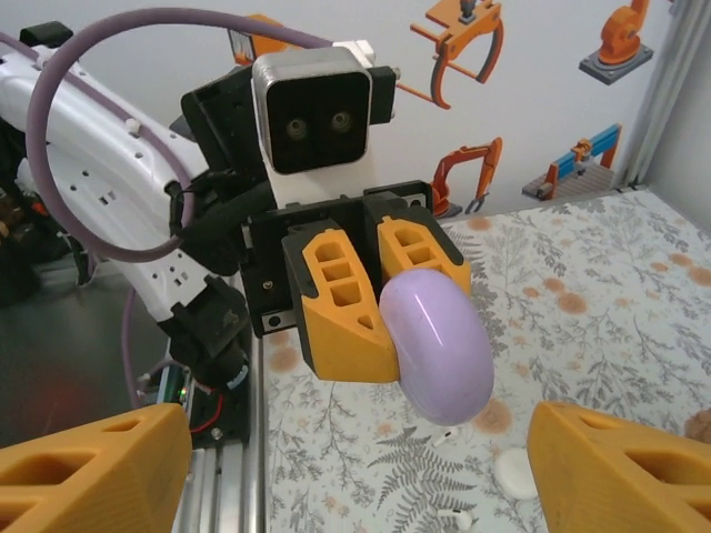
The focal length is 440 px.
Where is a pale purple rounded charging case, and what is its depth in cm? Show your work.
Position in the image: (433, 322)
Edge pixels: (419, 269), (460, 422)
Span in the image = sqrt((460 - 419)**2 + (422 - 269)**2) = 158 px
Real span ~ 4.6 cm
Distance from the camera = focal length * real span / span in the image = 440 * 4.6 / 158 = 12.8 cm
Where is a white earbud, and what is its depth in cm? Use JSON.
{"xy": [462, 516], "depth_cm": 41.2}
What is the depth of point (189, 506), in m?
0.451
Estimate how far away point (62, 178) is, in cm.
39.9
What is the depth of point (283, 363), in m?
0.579
